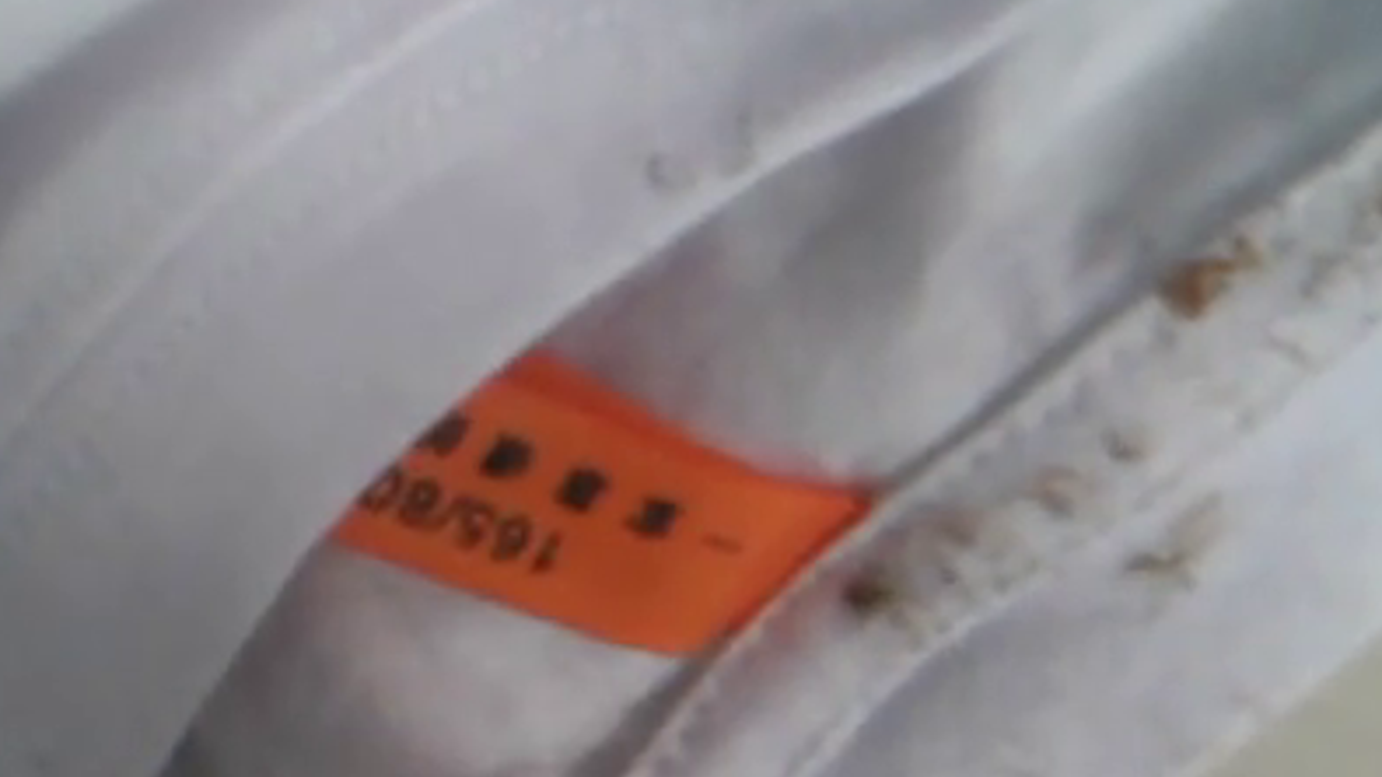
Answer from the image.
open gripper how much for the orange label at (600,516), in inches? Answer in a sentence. Measured across, the orange label at (600,516) comes to 0.6 in.
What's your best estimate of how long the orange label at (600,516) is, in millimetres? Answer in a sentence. In real life, the orange label at (600,516) is about 24 mm long.
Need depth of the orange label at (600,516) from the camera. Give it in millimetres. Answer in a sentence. The orange label at (600,516) has a depth from the camera of 106 mm.
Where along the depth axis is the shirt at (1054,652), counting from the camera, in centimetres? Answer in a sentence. Measured from the camera, the shirt at (1054,652) is 10.6 cm away.
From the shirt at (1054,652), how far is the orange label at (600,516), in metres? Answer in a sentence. A string stretched from the shirt at (1054,652) to the orange label at (600,516) would measure 0.029 m.
